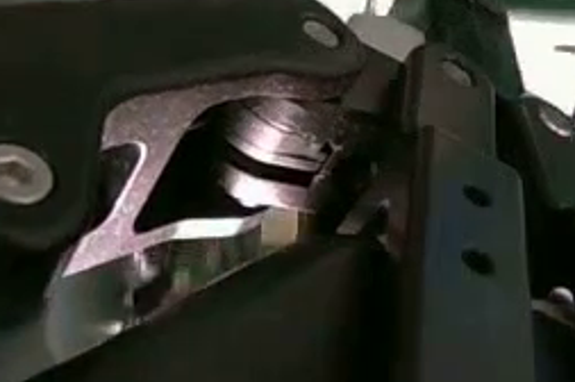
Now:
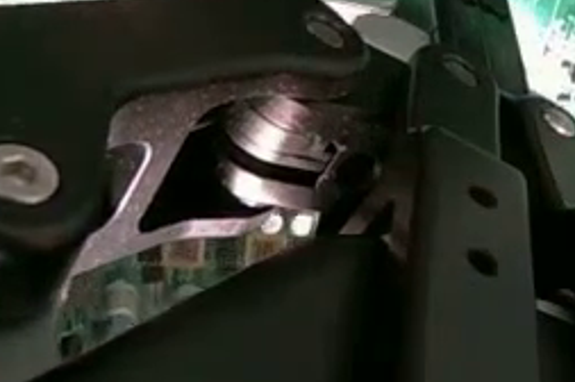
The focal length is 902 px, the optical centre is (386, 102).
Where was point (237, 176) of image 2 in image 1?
moved
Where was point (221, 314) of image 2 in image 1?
on the gripper
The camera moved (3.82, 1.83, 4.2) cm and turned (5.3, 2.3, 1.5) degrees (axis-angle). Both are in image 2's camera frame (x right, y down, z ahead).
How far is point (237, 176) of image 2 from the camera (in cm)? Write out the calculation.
Same point in image 1: it moved, so can't triangulate
Depth by eye ≈ 11.3 cm
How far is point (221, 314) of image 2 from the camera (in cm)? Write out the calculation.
Same point in image 1: it moves with the camera, so can't triangulate
Depth by eye ≈ 7.7 cm
